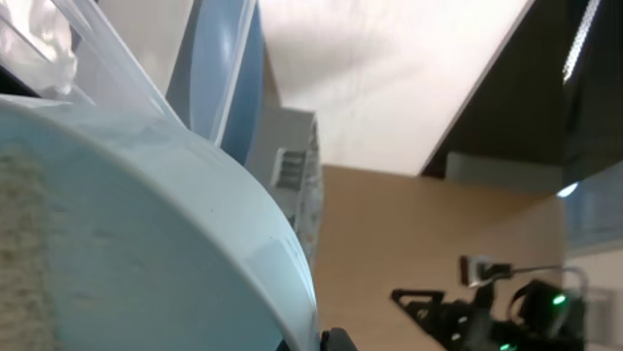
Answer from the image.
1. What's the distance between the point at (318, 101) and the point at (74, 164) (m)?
0.773
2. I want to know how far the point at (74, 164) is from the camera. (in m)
0.116
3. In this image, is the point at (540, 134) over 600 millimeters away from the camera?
yes
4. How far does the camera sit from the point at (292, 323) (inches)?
2.9
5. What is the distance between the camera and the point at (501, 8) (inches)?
22.0
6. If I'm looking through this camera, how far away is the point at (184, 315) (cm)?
13.0
